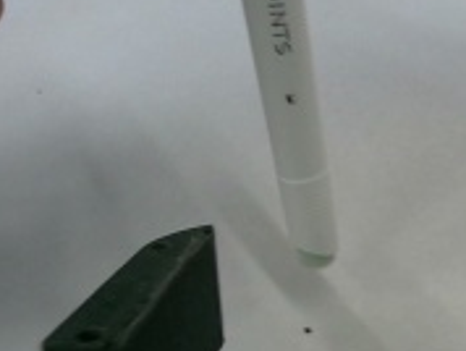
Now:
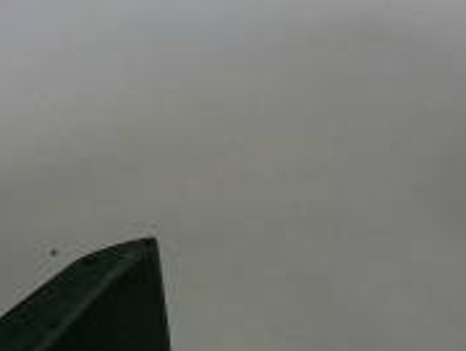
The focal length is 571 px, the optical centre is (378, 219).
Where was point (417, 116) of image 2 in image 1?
out of view
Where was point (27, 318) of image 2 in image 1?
on the gripper
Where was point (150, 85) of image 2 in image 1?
[406, 101]
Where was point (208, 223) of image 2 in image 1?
out of view
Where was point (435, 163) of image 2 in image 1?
out of view
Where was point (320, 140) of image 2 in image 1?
out of view
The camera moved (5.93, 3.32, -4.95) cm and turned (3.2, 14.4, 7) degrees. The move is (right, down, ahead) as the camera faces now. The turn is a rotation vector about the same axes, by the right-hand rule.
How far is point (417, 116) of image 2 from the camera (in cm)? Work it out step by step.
Match in image 1: out of view, so can't triangulate
Estimated depth: about 23.8 cm
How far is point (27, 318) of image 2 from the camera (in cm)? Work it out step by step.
Match in image 1: it moves with the camera, so can't triangulate
Estimated depth: about 7.0 cm
